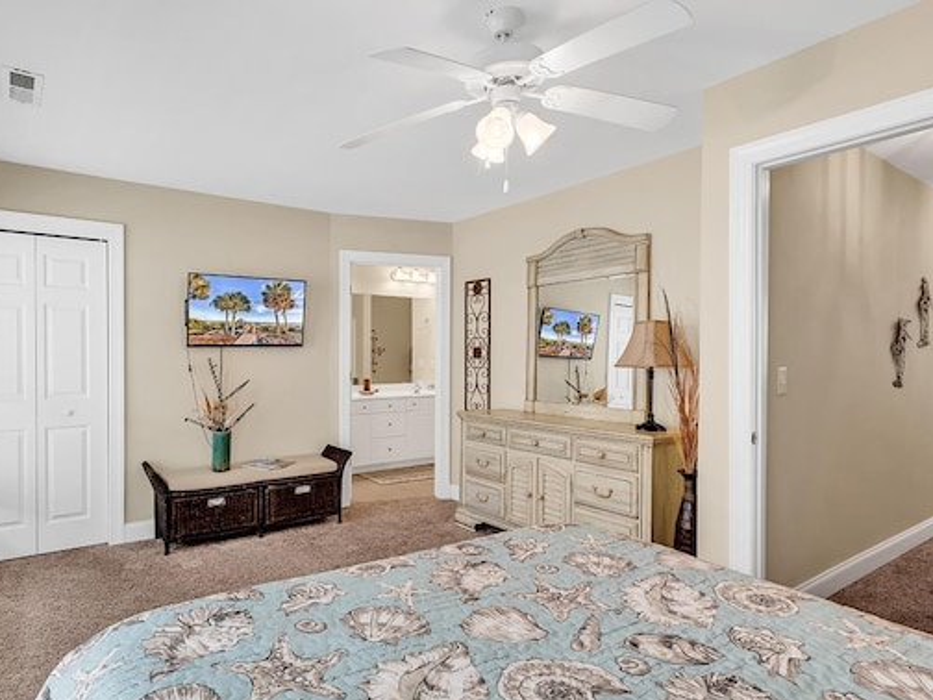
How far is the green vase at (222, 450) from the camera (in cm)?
422.3
